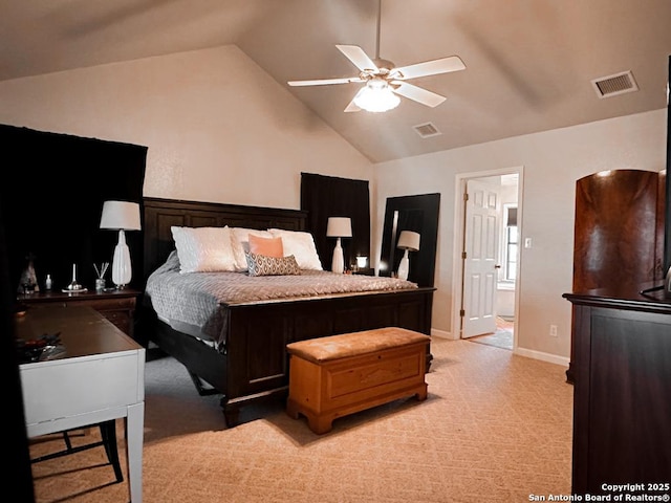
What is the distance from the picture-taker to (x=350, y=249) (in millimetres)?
5844

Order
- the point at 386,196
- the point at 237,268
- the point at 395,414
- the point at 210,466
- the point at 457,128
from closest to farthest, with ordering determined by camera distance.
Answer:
the point at 210,466, the point at 395,414, the point at 237,268, the point at 457,128, the point at 386,196

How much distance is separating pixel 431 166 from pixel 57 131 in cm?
414

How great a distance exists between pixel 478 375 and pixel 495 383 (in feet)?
0.67

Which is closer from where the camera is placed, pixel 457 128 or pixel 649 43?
pixel 649 43

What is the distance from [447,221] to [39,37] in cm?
438

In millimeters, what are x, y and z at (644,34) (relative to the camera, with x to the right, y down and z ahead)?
(2252, -1587, 2977)

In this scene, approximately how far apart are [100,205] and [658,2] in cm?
470

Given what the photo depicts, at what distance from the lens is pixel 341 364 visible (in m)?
2.56

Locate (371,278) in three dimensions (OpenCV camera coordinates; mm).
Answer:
(327, 242, 3691)

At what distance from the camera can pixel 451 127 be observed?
15.6 ft

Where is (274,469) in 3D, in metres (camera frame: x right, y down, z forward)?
(-0.32, 1.14, 2.12)

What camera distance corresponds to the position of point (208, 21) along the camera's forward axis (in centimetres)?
386

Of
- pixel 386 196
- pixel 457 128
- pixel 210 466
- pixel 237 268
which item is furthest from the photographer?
pixel 386 196

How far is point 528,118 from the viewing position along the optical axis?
420 centimetres

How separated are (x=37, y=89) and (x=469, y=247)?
482 centimetres

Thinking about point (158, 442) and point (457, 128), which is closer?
point (158, 442)

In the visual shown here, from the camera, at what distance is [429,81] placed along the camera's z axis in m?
4.11

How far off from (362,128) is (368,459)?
13.9 feet

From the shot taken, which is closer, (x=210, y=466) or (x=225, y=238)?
(x=210, y=466)

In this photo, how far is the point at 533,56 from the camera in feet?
11.4

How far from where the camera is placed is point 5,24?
8.67 ft

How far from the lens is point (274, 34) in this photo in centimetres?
434
